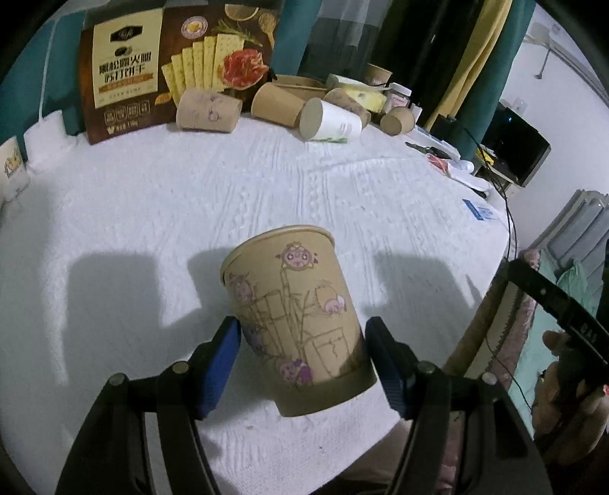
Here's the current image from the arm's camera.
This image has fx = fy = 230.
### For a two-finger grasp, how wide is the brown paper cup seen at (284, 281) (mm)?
55 mm.

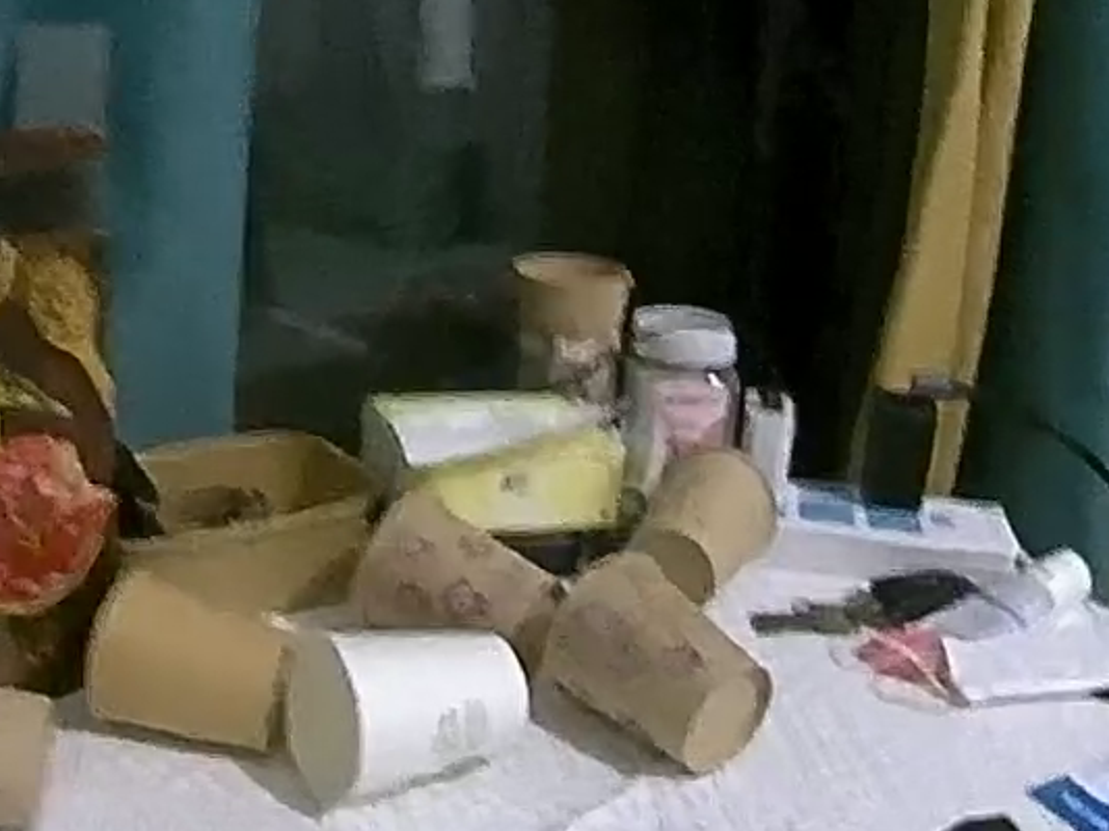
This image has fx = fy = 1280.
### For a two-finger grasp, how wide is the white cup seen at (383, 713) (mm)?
62 mm.

